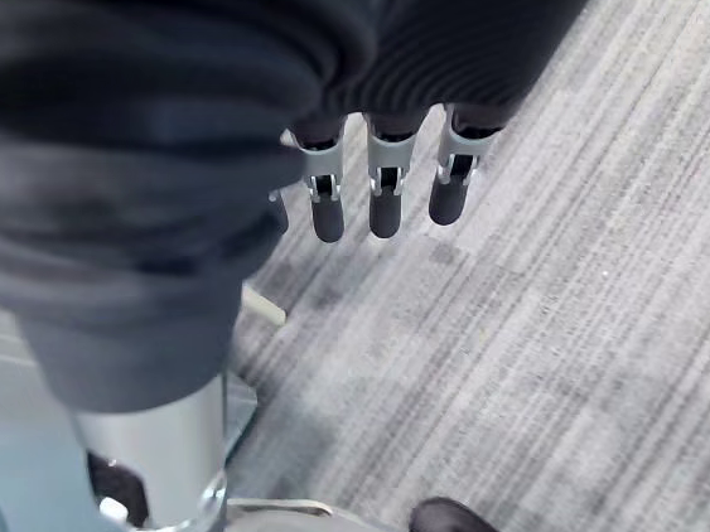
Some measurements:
Input: Could you check which is nearer to the camera, the spot at pixel (407, 404) or the spot at pixel (302, 173)? Use a full sentence.
Output: Of the spot at pixel (407, 404) and the spot at pixel (302, 173), the one in front from the camera's view is the spot at pixel (302, 173).
Input: Quick check: how far is the spot at pixel (255, 411) from the spot at pixel (333, 135)? A rough figure will do. Use a full sentence.
Output: The distance separating the spot at pixel (255, 411) and the spot at pixel (333, 135) is roughly 435 mm.
Input: Is the spot at pixel (400, 148) or the spot at pixel (250, 221) the nearer one? Use a full sentence.
Output: Measured from the camera, the closer of the spot at pixel (400, 148) and the spot at pixel (250, 221) is the spot at pixel (250, 221).
Input: So how far away from us is the spot at pixel (313, 92) in this picture? A rough figure will do. Use a full sentence.
Output: The spot at pixel (313, 92) lies at roughly 63 mm from the camera.
